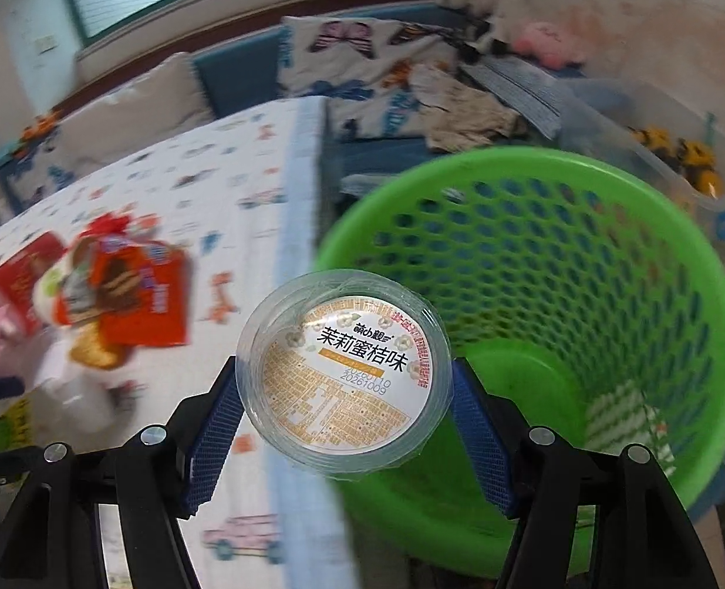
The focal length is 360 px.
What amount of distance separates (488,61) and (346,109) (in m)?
0.494

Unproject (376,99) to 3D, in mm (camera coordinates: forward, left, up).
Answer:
(967, -47, 577)

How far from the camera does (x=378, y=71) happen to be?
96.8 centimetres

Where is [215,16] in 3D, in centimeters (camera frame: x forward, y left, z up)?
(132.7, 73.9, 140.5)

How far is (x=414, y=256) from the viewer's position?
0.287m

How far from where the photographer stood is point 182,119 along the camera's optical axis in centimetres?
100.0

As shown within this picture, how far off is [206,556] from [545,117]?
972mm

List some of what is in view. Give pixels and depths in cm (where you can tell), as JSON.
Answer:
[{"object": "green mesh basket", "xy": [550, 197]}, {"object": "printed lid", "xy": [344, 362], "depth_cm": 11.9}]

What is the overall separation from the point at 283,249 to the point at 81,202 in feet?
1.454

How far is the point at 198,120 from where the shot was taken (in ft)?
3.370

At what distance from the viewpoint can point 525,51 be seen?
808 mm

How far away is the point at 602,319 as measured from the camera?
0.280 meters

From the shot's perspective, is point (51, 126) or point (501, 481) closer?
point (501, 481)

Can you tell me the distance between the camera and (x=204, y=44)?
45.05 inches

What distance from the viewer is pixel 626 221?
0.212 m

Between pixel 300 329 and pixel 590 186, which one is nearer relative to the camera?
pixel 300 329

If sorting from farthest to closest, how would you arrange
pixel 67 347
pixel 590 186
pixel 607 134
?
pixel 607 134
pixel 67 347
pixel 590 186

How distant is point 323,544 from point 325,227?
243mm
